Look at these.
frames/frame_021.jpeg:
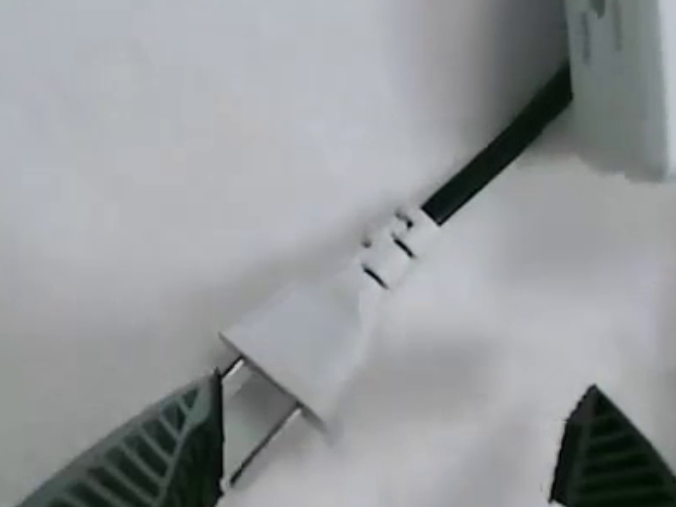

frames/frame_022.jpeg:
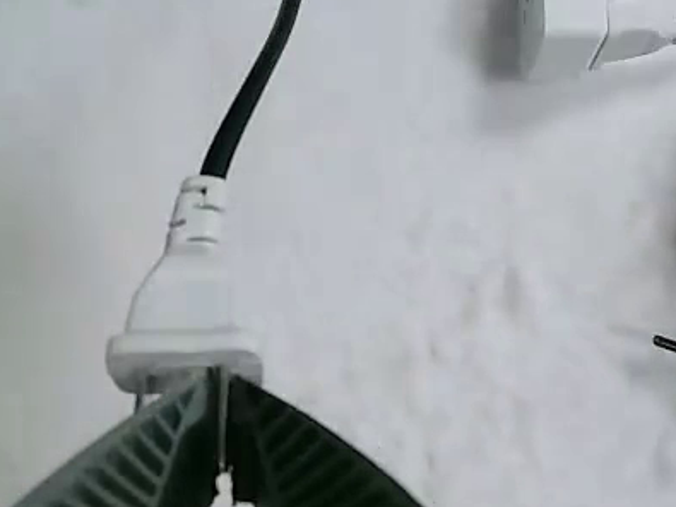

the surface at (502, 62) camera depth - 27.8 centimetres
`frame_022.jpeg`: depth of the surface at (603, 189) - 27.3 centimetres
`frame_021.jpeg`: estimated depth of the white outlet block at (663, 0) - 10.0 centimetres
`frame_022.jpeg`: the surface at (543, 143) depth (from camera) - 27.6 centimetres
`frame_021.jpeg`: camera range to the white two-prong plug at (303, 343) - 13.1 centimetres
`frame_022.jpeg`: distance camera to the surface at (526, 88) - 27.7 centimetres
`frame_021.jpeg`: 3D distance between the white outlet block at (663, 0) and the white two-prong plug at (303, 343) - 7.2 centimetres
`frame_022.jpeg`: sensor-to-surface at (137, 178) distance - 29.8 centimetres
